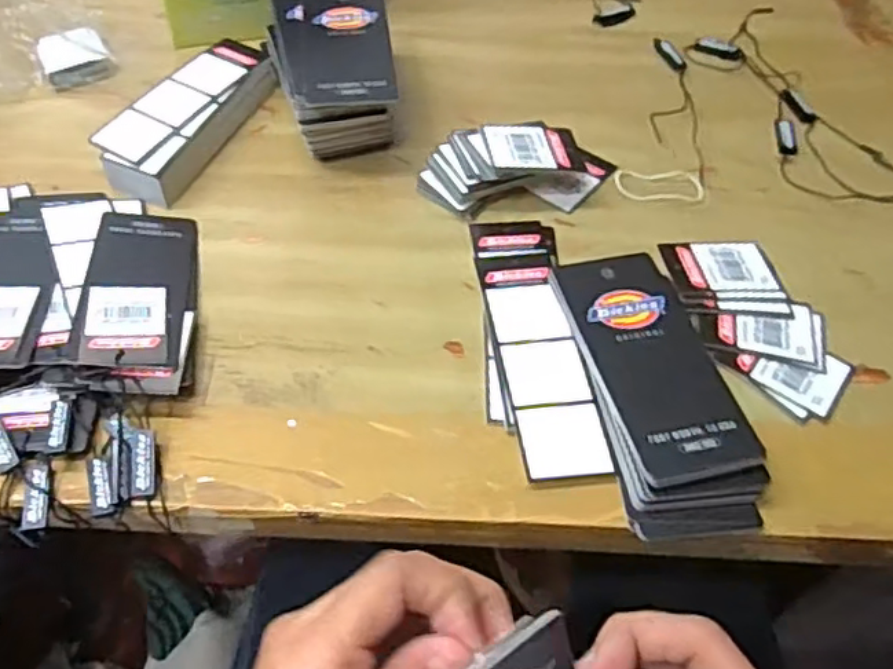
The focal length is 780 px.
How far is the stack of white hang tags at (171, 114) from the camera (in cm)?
46.0
